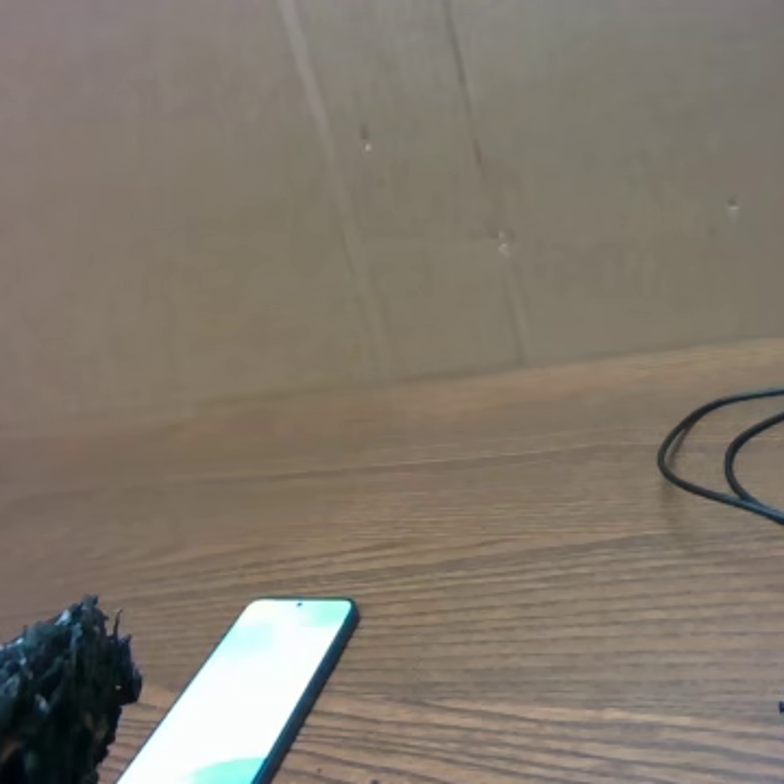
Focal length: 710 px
What's the offset between my fingertips and the phone, per axis of my own frame?
A: right by 12.2 centimeters; down by 22.0 centimeters; forward by 16.4 centimeters
B: left by 12.2 centimeters; up by 22.0 centimeters; forward by 16.4 centimeters
C: left by 12.2 centimeters; down by 22.0 centimeters; forward by 16.4 centimeters
D: right by 12.2 centimeters; up by 22.0 centimeters; forward by 16.4 centimeters
Answer: C
